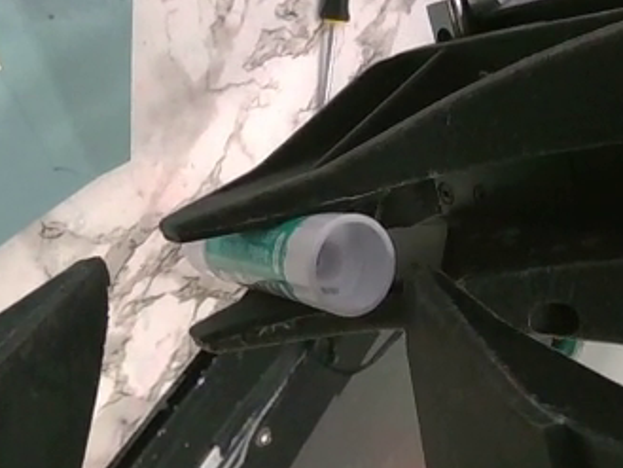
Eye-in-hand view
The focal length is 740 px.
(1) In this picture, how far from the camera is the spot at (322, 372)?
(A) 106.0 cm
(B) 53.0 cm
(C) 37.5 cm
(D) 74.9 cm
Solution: (B)
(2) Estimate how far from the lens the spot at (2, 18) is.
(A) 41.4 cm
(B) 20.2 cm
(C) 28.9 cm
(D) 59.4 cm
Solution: (C)
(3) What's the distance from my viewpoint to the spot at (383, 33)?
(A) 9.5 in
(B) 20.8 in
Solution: (B)
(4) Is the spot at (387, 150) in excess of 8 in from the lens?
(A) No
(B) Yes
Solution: (A)
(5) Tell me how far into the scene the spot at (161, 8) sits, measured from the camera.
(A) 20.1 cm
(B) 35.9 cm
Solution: (B)
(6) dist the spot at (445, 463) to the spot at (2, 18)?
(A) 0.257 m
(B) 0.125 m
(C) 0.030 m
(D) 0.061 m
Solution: (A)
